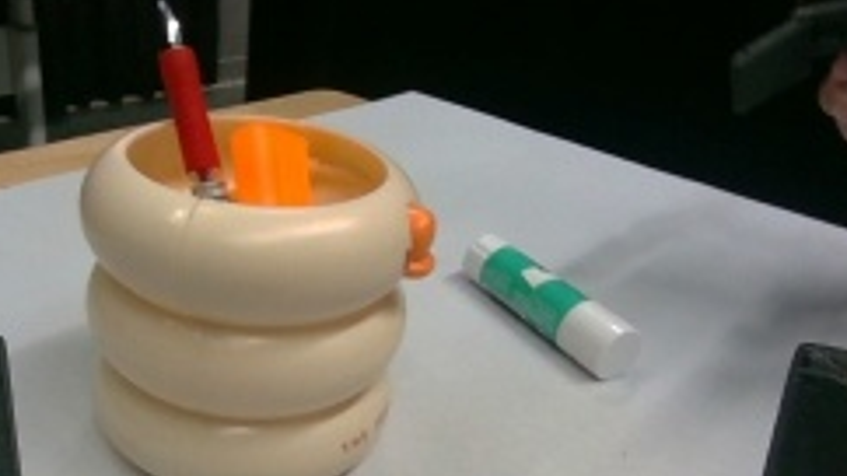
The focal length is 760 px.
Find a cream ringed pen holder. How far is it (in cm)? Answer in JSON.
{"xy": [243, 295], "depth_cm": 20.0}
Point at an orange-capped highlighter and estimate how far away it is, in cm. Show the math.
Pixel: (271, 148)
Edges: (236, 164), (309, 164)
Span in pixels = 309 - 236 = 73 px
True span ≈ 2.4 cm
Distance = focal length · true span / span in pixels = 760 · 2.4 / 73 = 25.0 cm
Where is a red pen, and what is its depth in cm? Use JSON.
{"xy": [176, 57], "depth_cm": 23.7}
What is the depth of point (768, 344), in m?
0.37
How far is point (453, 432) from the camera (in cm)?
28.8
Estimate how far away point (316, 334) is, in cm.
21.5
